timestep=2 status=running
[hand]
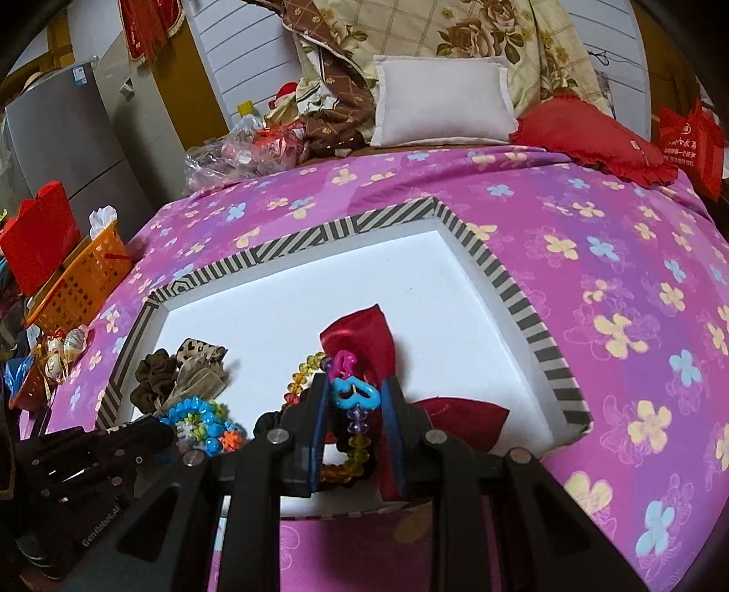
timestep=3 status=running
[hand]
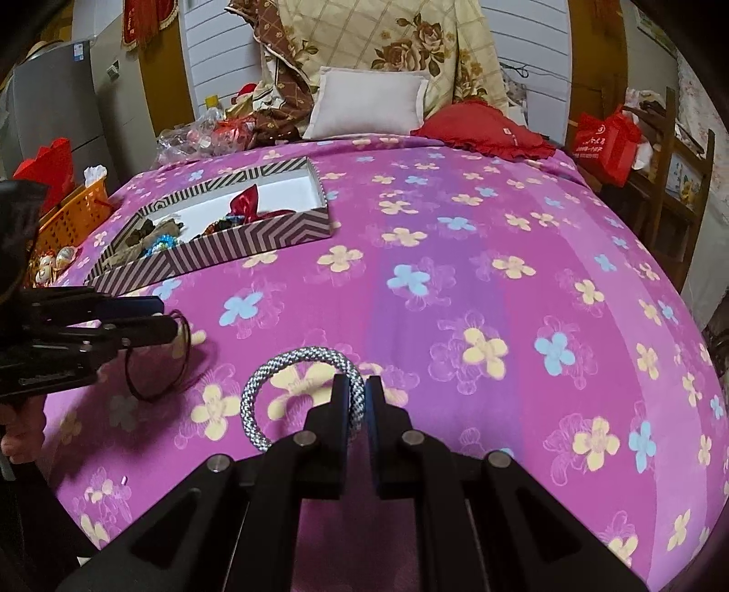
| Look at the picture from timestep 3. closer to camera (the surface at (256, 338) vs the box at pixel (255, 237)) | The surface at (256, 338) |
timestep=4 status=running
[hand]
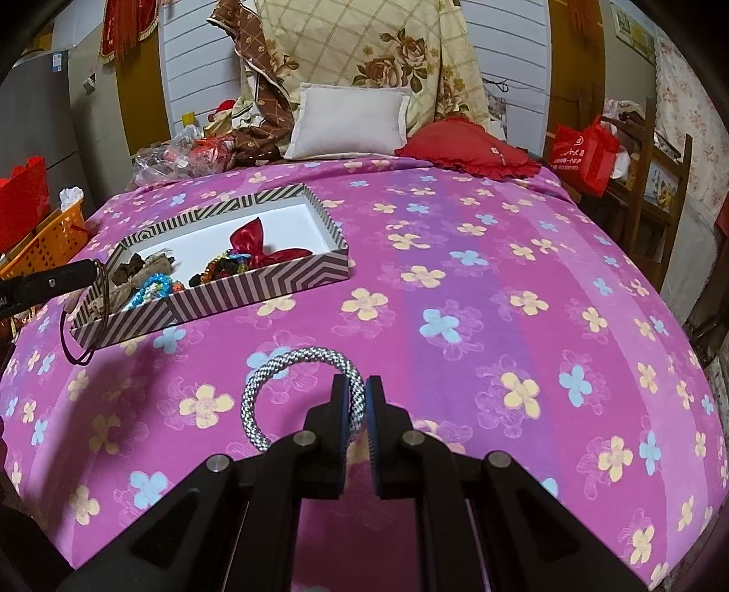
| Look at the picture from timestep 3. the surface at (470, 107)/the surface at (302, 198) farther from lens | The surface at (470, 107) |
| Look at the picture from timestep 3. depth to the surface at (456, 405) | 15.0 cm |
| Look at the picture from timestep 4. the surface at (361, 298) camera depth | 25.7 cm |
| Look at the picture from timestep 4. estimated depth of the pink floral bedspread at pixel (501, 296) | 25.2 cm |
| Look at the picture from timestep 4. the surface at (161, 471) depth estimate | 13.6 cm |
